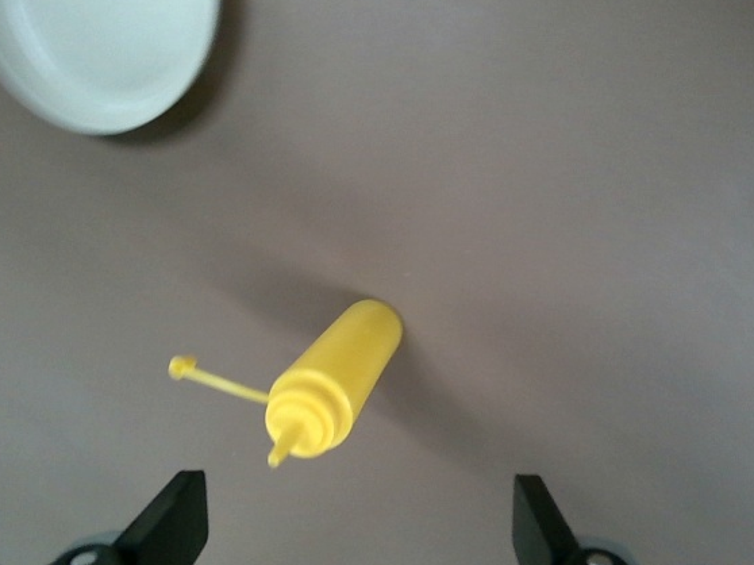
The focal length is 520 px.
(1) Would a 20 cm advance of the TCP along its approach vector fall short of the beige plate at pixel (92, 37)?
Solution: Yep
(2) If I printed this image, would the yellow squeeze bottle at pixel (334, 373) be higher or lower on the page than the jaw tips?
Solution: Higher
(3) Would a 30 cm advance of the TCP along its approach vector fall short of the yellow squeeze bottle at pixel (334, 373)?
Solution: Nope
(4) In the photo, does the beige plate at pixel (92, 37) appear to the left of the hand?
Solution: Yep
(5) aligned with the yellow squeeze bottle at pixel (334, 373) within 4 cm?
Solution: Yep
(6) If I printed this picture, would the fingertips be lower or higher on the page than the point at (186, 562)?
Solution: Higher
